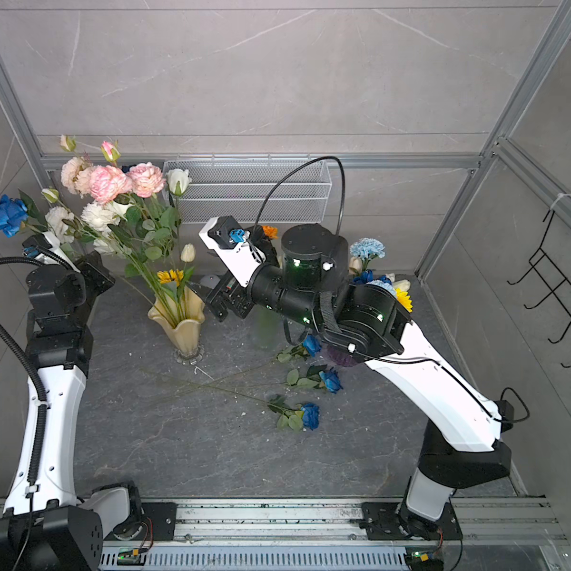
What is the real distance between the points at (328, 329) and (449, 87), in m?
0.79
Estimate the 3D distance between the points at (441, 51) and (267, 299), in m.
0.75
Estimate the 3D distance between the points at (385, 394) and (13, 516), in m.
0.86
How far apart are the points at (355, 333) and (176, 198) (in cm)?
58.9
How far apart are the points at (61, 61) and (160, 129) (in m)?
0.24
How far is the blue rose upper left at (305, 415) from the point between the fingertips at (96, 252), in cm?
61.5
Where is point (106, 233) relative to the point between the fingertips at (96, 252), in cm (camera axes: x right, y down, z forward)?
0.0, -4.9, 5.3
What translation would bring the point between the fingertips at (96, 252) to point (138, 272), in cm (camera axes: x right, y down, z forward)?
5.5, 3.2, 10.2
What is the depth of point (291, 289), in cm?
40.4
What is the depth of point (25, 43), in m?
0.75
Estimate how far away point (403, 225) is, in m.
1.12
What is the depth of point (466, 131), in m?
0.89
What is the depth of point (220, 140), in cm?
90.2
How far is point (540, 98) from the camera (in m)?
0.80
